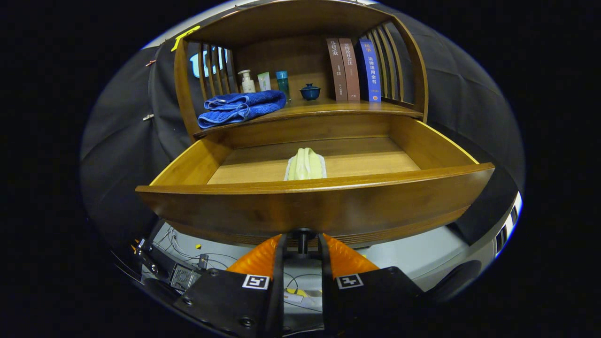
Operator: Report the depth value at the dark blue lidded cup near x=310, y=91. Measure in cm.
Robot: From the viewpoint of this photo, the dark blue lidded cup near x=310, y=91 is 42.0 centimetres away.
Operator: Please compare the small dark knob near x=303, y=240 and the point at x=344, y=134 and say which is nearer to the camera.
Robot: Between the point at x=344, y=134 and the small dark knob near x=303, y=240, the nearer to the camera turns out to be the small dark knob near x=303, y=240.
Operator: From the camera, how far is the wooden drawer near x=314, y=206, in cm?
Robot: In camera coordinates, the wooden drawer near x=314, y=206 has a depth of 12.1 centimetres.
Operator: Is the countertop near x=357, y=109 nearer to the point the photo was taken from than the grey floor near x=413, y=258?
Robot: yep
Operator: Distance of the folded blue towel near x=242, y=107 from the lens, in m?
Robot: The folded blue towel near x=242, y=107 lies at roughly 0.276 metres from the camera.
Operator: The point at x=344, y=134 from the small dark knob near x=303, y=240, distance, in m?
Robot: The vector from the point at x=344, y=134 to the small dark knob near x=303, y=240 has a length of 0.363 metres.
